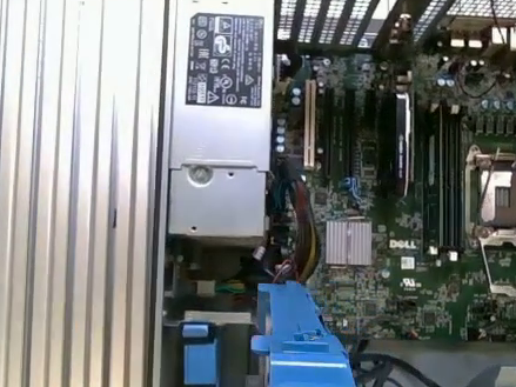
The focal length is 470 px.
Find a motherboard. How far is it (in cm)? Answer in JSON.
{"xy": [444, 174], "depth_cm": 46.4}
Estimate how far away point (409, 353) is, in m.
0.47
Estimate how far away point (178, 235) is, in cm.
31.4
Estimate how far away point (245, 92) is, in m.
0.32
